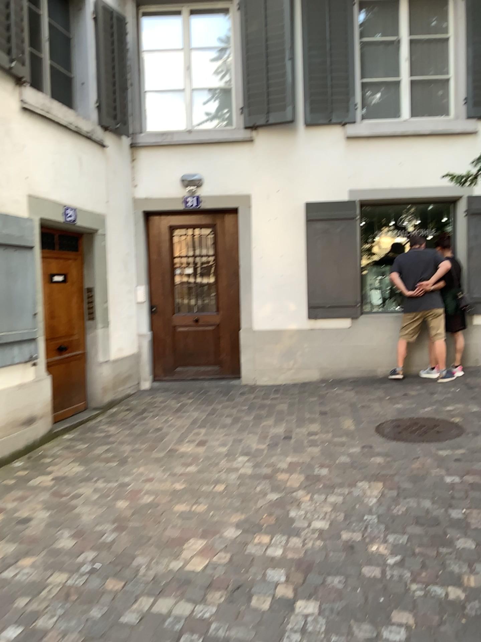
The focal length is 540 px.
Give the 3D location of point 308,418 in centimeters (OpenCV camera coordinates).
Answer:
(62, 92, 496)

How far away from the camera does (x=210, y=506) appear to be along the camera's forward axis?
10.8ft

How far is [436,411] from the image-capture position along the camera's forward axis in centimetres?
482

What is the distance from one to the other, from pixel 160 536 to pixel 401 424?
244cm

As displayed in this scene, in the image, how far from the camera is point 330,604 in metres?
2.32

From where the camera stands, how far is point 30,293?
442cm

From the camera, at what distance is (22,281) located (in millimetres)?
4387

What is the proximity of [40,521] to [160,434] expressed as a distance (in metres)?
1.70

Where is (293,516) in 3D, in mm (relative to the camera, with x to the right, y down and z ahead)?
(300, 1146, 3107)

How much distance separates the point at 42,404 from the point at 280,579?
309 centimetres

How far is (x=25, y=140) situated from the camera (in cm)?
463

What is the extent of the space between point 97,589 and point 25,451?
2377mm

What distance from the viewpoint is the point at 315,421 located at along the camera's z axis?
16.0 ft

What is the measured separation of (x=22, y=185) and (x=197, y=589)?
11.7 ft

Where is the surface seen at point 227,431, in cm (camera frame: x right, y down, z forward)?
(-12, 100, 475)

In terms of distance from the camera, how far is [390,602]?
91.4 inches

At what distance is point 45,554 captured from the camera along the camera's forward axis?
283 centimetres

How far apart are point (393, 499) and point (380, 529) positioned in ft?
1.24
